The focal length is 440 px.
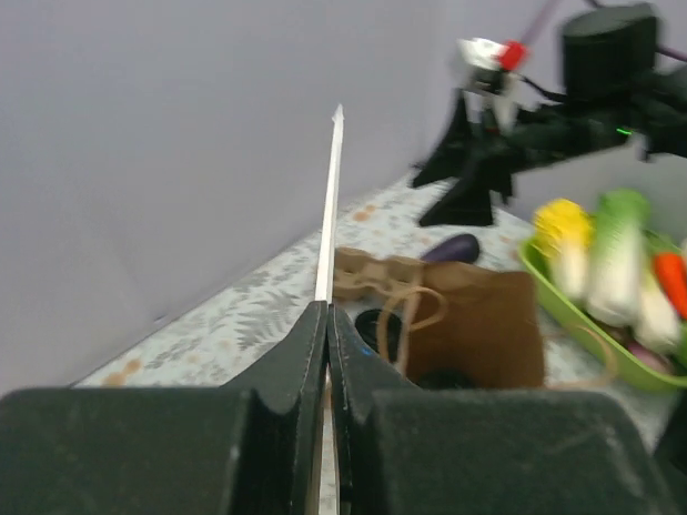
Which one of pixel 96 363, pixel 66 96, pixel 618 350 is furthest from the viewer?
pixel 96 363

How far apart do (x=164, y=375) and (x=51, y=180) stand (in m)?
0.358

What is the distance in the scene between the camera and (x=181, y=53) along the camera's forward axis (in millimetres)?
616

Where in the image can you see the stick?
(330,211)

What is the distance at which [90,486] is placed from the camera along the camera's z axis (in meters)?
0.028

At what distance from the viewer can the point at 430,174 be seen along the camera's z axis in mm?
492

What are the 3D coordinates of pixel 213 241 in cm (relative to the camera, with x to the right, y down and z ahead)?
(-24.7, -3.1, 82.2)

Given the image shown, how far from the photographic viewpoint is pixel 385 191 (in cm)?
109.6

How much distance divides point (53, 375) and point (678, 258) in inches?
41.82

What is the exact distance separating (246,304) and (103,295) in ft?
0.827

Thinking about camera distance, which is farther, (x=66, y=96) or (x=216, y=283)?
(x=216, y=283)

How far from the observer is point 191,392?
0.109 ft

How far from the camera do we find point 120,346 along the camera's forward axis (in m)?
0.775

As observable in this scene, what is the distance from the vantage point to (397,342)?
2.337 ft

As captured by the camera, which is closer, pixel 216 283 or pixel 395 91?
pixel 216 283

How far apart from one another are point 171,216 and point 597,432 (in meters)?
0.770

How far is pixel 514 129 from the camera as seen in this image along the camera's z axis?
396 millimetres

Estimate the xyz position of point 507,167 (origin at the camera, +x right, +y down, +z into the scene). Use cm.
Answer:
(14.9, -8.2, 39.8)
